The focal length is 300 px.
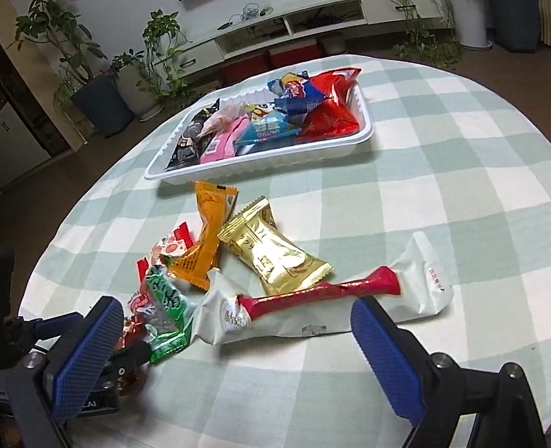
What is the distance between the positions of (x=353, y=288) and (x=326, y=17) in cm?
202.0

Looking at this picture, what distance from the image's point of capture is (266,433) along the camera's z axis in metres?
0.14

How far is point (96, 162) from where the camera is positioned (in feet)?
6.53

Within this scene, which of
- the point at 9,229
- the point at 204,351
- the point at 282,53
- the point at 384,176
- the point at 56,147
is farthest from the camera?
the point at 56,147

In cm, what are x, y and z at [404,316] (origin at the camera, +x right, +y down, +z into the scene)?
(7.9, 5.5, 16.0)

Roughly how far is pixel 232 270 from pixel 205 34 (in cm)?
208.3

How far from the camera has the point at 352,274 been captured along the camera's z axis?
0.669 ft

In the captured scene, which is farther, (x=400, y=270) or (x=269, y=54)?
(x=269, y=54)

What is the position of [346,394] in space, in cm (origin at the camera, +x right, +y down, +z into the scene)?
(4.4, 9.9, 14.9)

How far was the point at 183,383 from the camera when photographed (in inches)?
7.13

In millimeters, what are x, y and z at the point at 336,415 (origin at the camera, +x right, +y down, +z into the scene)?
(38, 109, 142)

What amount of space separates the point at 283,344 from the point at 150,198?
266mm

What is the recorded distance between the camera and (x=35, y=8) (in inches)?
52.24

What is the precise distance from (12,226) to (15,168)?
1466 mm

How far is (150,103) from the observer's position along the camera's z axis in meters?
2.02

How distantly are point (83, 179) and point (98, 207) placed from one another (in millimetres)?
1921

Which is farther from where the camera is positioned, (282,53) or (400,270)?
(282,53)

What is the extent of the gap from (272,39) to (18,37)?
2048 mm

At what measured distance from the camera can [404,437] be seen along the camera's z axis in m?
0.12

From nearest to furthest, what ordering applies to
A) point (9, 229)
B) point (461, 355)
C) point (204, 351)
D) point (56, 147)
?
1. point (461, 355)
2. point (204, 351)
3. point (9, 229)
4. point (56, 147)

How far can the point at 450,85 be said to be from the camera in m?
0.32

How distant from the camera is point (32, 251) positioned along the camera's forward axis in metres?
1.50

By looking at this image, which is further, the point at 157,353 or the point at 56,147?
the point at 56,147
